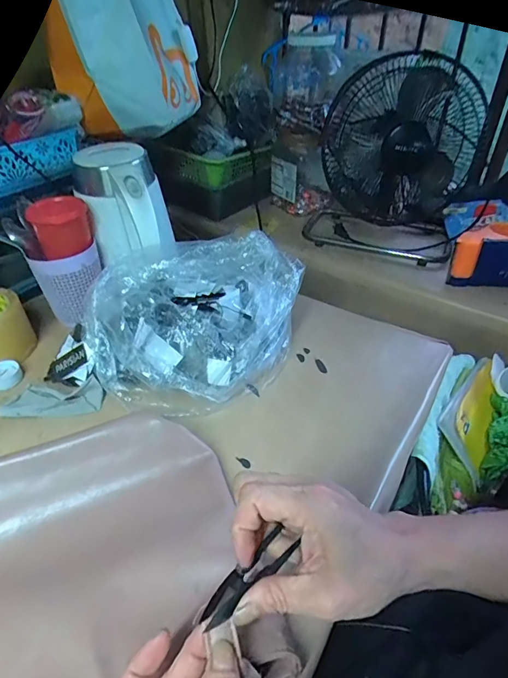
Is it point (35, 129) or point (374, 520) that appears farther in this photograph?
point (35, 129)

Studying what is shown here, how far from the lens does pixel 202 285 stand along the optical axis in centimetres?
60.8

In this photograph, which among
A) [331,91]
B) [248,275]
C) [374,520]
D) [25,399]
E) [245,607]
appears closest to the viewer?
[245,607]

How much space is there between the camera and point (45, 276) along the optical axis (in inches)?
23.80

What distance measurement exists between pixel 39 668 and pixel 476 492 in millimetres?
534

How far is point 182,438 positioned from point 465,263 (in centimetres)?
57.1

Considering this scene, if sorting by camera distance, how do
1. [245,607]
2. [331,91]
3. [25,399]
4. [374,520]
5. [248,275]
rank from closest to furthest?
[245,607] → [374,520] → [25,399] → [248,275] → [331,91]

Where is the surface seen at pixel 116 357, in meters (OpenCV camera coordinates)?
(-0.166, 0.023, 0.514)

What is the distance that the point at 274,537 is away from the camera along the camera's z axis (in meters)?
0.28

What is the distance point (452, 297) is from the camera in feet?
2.38

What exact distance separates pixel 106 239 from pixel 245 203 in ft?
1.63

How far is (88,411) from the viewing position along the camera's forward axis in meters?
0.52

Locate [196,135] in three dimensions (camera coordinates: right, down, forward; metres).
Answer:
(-0.125, -0.440, 0.924)

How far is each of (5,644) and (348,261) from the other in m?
0.73

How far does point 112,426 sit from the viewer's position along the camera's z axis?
0.43m

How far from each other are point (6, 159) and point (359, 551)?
2.188ft

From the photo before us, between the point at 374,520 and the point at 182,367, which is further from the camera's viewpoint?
the point at 182,367

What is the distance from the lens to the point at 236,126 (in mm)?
968

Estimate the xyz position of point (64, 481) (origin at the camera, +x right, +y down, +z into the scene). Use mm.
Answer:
(-183, 137, 412)

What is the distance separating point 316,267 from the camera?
2.796 feet

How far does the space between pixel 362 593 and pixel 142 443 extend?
26.1 centimetres

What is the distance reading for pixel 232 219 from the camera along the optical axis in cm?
94.3
